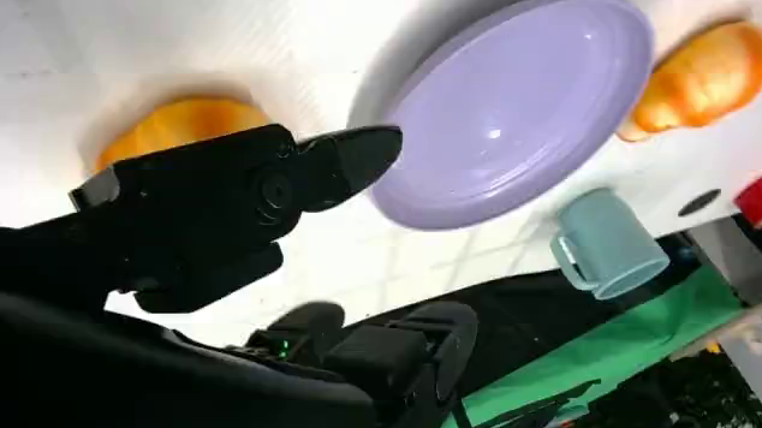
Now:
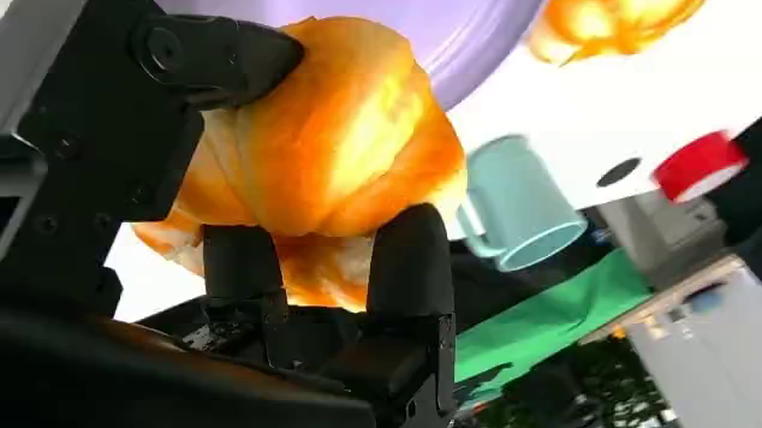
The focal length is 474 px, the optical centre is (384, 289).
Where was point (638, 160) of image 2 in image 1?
[718, 191]
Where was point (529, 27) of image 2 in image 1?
[618, 125]
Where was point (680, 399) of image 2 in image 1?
out of view
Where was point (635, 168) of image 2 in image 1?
[715, 198]
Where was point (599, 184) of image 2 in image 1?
[680, 214]
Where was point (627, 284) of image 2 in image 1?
[719, 300]
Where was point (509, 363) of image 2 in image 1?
[596, 380]
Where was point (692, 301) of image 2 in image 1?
out of view
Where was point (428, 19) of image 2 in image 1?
[541, 128]
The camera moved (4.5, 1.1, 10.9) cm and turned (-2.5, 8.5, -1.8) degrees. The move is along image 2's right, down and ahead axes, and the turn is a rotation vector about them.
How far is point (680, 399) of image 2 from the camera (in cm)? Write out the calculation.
In image 1: out of view, so can't triangulate
Depth by eye ≈ 237.9 cm
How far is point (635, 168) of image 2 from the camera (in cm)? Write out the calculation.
In image 1: (715, 198)
Lens distortion: small
Corrected for the turn = (715, 198) rotated by (2.5, -8.5, 1.8) degrees = (624, 194)
Disparity in y = 194 - 168 = 26 px
Pixels from centre = 194 - 289 = -95 px
Depth = (focal length * move down - pixels from centre * move ahead) / disparity = (474 * 1.1 - (-95) * 10.9) / 26 = (521.4 - (-1035.5)) / 26 = 1556.9 / 26 = 59.9 cm
